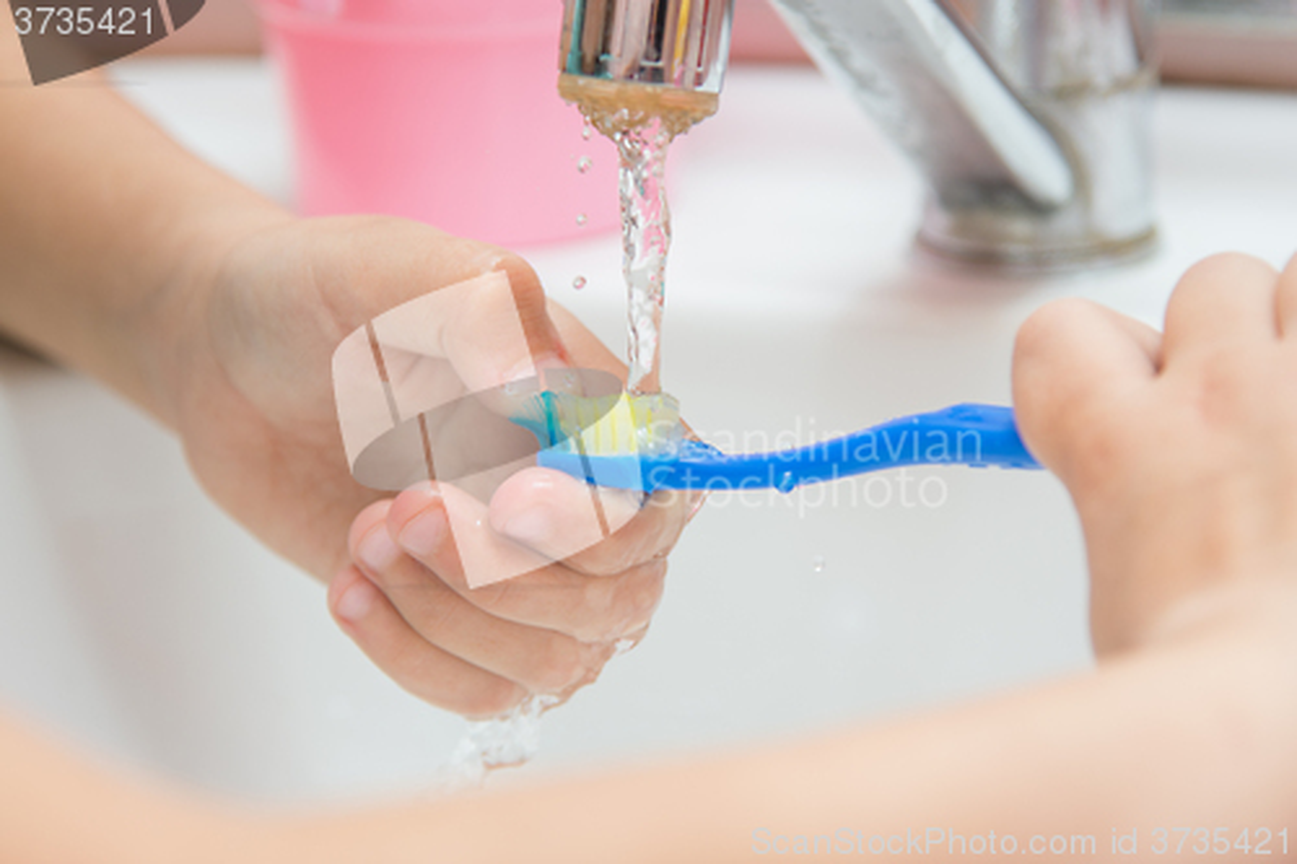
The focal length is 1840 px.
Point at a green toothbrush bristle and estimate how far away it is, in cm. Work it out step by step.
Location: (616, 424)
Edges: (548, 419), (680, 426)
Span in pixels = sqrt((680 - 548)**2 + (426 - 419)**2) = 132 px
Real span ~ 2.3 cm
Distance from the camera = focal length * real span / span in pixels = 1840 * 2.3 / 132 = 32.1 cm
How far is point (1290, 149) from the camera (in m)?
0.424
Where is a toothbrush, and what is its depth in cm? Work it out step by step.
Location: (699, 465)
Edges: (512, 419), (1031, 455)
Span in pixels = sqrt((1031 - 512)**2 + (455 - 419)**2) = 520 px
Real span ~ 9.0 cm
Distance from the camera = focal length * real span / span in pixels = 1840 * 9.0 / 520 = 31.8 cm
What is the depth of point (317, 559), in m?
0.384
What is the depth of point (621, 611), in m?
0.351
